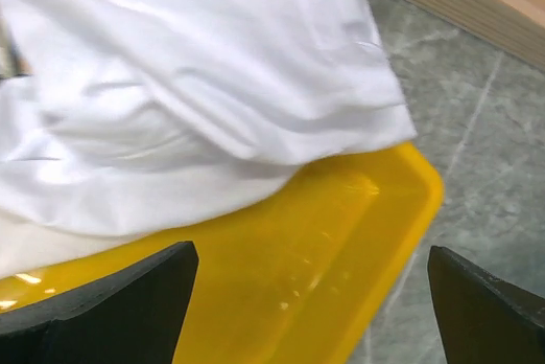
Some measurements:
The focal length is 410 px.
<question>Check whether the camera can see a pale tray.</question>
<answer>no</answer>
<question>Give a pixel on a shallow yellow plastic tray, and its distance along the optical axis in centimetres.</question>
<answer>(308, 297), 31 centimeters</answer>
